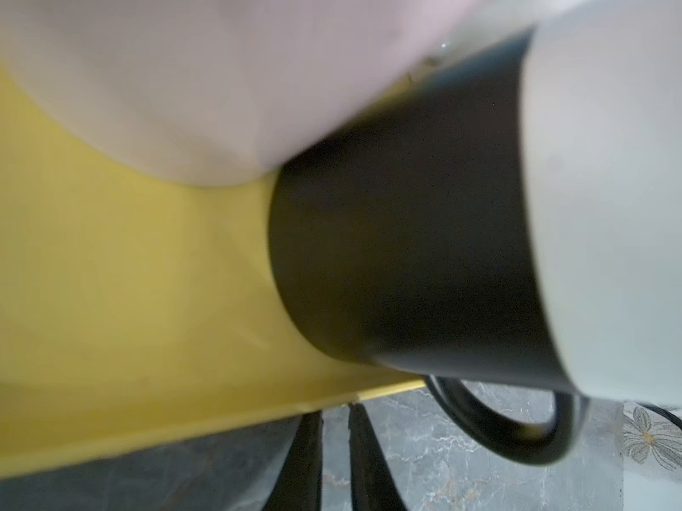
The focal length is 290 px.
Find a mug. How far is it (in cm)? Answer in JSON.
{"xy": [502, 232], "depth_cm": 4.4}
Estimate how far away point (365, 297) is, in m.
0.065
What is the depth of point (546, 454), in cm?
8.5
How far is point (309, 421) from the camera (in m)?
0.081
